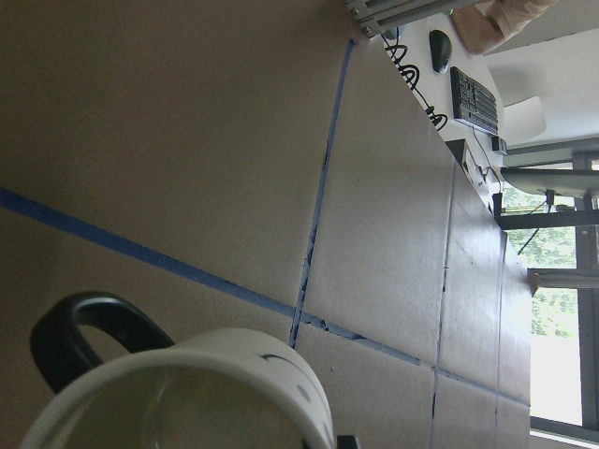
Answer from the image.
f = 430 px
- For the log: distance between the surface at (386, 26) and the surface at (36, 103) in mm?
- 420 millimetres.
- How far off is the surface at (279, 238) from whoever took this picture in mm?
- 411 millimetres.
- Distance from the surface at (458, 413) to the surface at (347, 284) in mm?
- 451 millimetres.
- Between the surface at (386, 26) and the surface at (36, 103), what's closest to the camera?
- The surface at (36, 103).
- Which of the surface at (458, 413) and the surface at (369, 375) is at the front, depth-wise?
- The surface at (369, 375).
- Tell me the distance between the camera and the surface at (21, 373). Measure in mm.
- 236 millimetres.
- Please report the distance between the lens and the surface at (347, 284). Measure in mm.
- 503 millimetres.
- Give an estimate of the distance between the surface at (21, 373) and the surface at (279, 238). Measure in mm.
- 230 millimetres.
